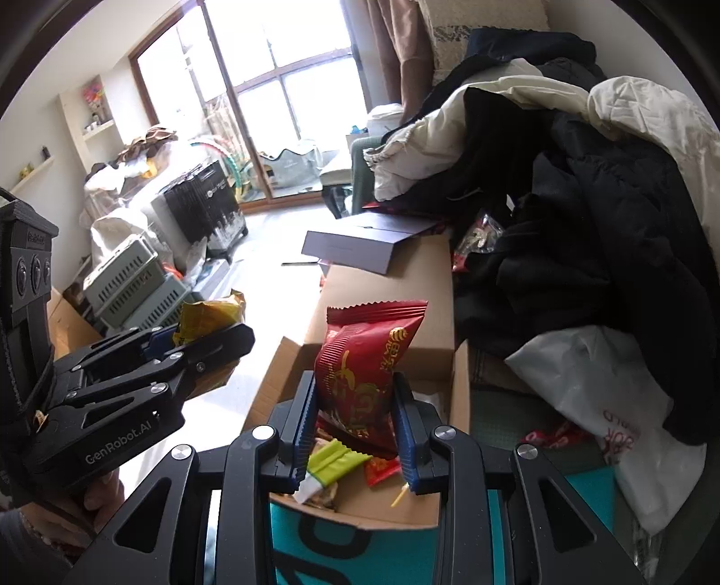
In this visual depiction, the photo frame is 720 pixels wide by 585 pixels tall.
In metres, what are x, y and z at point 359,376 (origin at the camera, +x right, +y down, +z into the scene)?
(0.002, 0.026, 0.101)

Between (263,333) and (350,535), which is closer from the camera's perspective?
(350,535)

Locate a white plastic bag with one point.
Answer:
[603,396]

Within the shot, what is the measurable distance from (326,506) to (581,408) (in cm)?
36.0

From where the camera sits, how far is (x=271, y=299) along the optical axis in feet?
4.351

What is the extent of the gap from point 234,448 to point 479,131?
471 millimetres

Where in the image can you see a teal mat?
[315,547]

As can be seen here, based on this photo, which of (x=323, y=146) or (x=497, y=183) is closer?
(x=497, y=183)

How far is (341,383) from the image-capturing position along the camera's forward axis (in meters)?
0.103

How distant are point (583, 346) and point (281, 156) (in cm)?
269.7

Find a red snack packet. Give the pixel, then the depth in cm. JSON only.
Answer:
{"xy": [363, 360], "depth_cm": 10.1}

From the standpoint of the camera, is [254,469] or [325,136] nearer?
[254,469]

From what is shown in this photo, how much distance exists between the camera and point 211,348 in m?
0.128

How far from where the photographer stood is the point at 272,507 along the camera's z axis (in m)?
0.323

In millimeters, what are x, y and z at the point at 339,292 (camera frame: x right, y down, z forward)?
(-27, -26, 478)

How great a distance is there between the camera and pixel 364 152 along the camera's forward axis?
1.947 ft

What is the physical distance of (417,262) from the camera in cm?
47.6

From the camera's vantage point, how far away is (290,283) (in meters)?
1.378

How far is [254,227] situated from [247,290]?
790 millimetres

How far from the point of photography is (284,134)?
2.514 meters
